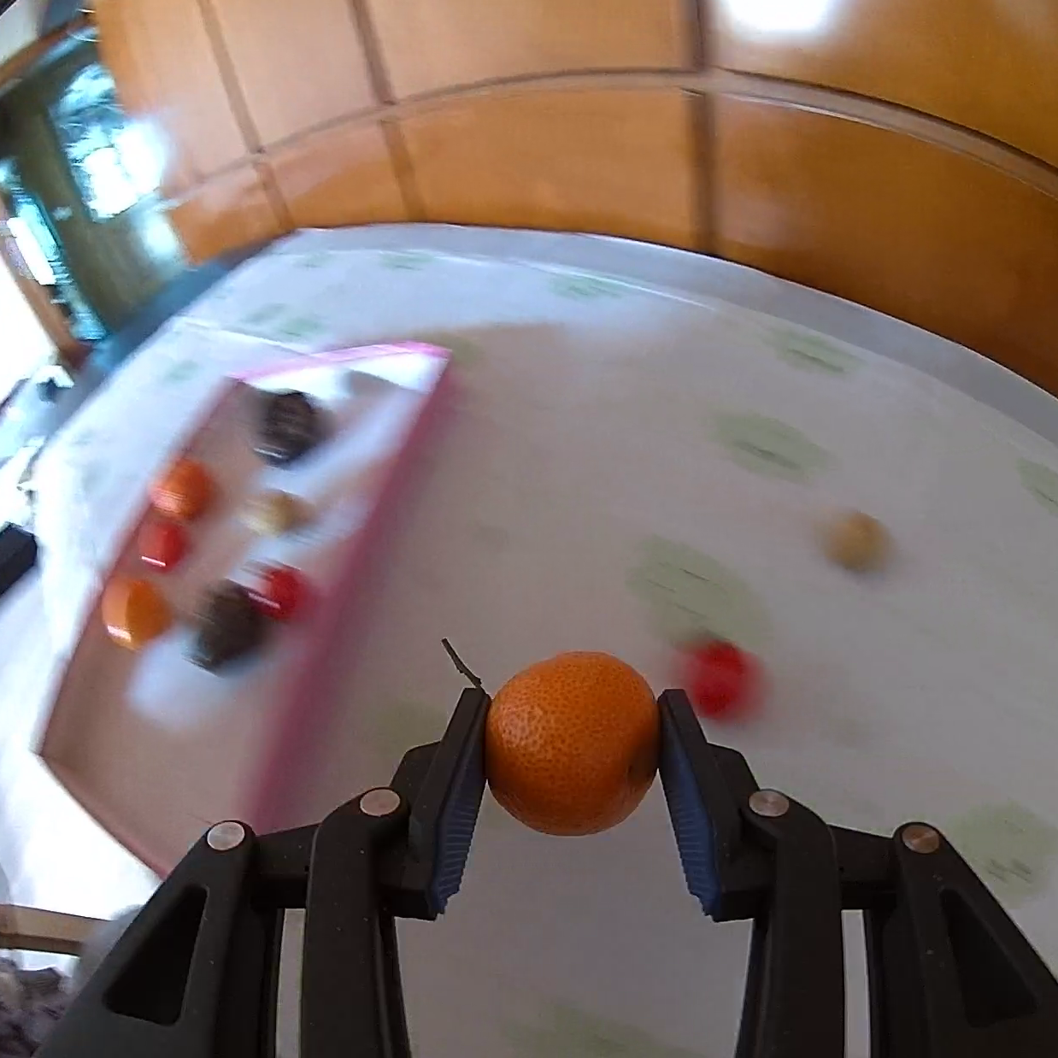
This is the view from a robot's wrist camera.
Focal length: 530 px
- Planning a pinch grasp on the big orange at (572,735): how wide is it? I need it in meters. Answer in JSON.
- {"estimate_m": 0.035}
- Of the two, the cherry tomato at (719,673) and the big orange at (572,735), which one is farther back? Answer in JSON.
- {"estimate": "cherry tomato"}
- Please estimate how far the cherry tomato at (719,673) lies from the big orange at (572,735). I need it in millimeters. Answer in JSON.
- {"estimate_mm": 94}
